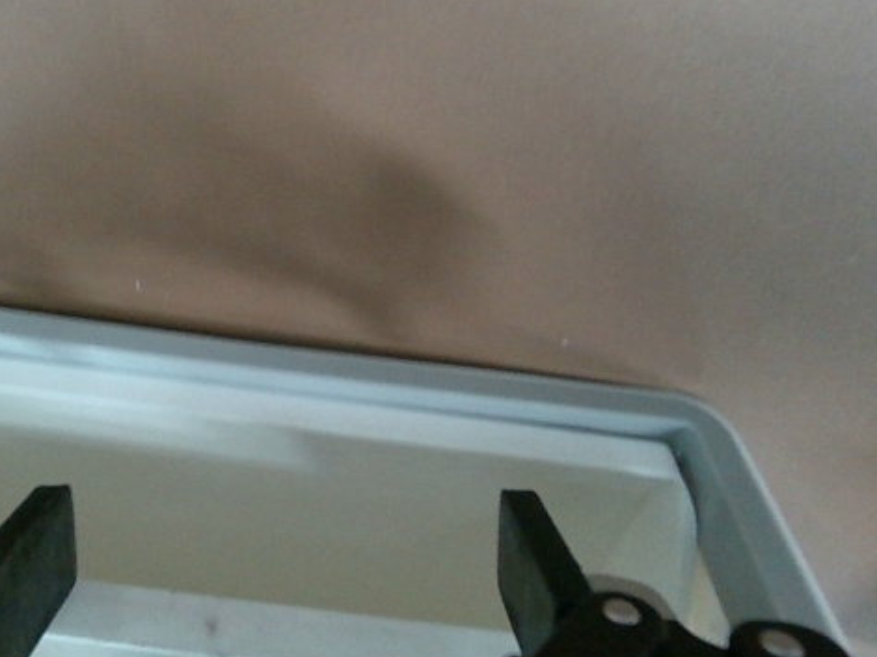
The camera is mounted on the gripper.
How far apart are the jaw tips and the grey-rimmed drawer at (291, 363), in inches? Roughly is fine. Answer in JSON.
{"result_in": 2}
